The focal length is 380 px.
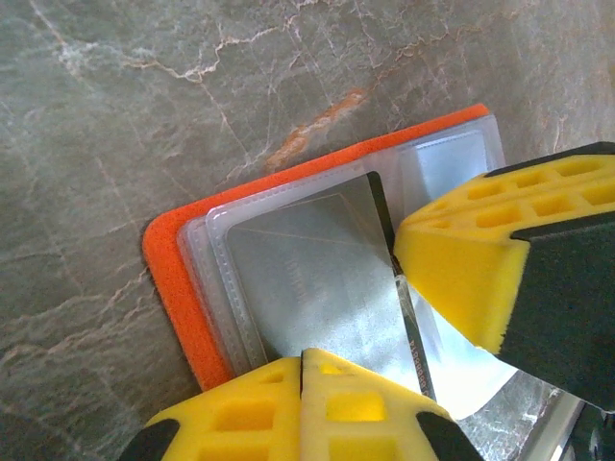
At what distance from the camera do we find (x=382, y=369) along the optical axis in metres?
0.120

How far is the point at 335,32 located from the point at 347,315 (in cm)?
9.1

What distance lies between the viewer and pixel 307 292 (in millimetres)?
103

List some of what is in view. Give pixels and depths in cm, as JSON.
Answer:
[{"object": "black card", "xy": [317, 279], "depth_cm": 10.6}]

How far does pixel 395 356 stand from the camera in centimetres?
12.4

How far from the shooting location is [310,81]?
11.5 centimetres

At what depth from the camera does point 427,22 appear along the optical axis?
0.161m

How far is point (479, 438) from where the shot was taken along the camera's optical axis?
17.4 centimetres

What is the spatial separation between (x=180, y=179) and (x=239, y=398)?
4.9 cm

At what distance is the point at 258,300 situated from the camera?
0.309ft

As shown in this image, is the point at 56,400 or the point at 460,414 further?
the point at 460,414

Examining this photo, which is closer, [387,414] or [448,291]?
[387,414]

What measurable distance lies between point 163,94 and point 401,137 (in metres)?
0.088

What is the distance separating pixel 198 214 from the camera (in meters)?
0.088

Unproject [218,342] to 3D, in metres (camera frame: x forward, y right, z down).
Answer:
(0.088, -0.020, 0.026)

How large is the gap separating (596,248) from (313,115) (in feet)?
0.259

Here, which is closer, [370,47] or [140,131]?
[140,131]

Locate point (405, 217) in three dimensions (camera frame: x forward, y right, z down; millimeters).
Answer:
(133, 36, -5)
